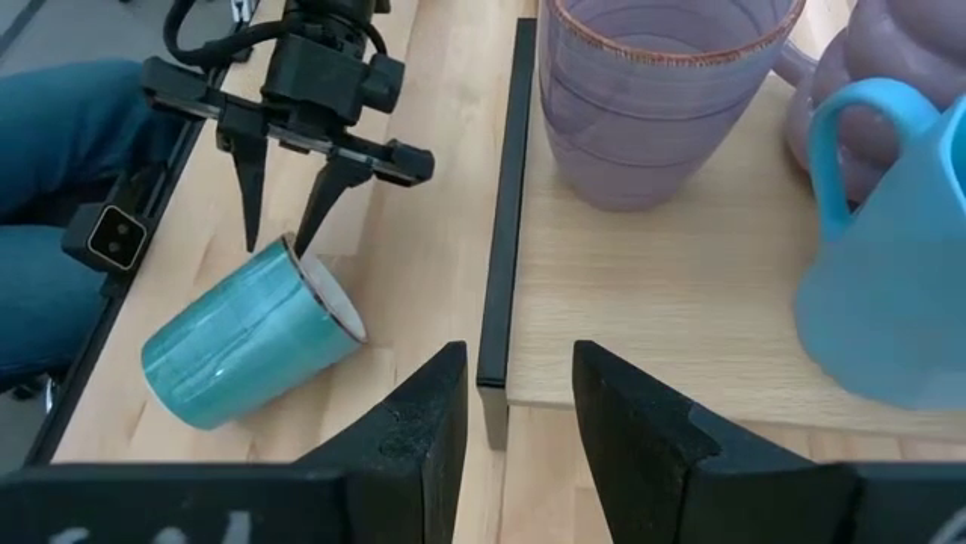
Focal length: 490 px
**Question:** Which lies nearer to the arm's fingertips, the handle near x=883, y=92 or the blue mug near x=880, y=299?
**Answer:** The blue mug

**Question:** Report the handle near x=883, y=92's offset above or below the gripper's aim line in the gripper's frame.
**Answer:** Up by 5.5 centimeters

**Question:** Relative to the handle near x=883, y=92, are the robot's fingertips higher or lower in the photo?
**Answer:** Lower

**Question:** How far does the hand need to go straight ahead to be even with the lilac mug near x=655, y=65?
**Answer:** 7.8 centimeters

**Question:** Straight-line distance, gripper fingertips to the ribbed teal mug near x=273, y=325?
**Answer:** 24.5 centimeters

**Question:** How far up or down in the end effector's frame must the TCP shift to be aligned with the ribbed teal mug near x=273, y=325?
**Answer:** Down by 8.3 centimeters

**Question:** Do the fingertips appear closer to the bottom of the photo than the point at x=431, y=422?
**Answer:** No

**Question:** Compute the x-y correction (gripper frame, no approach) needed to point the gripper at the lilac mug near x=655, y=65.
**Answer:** Right by 4.7 centimeters / up by 6.3 centimeters

